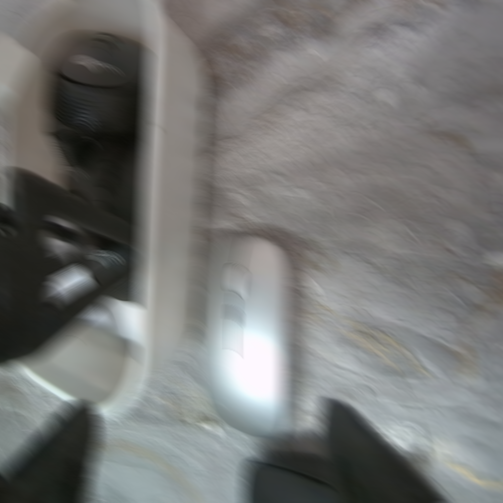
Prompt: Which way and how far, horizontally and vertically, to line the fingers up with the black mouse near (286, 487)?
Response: 3.9 cm to the right, 9.4 cm down.

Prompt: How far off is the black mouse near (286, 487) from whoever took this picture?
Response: Roughly 16.4 cm.

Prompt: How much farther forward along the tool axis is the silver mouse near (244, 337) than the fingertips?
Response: Roughly 7.3 cm.

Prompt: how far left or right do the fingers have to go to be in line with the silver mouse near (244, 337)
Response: 1.8 cm to the right.

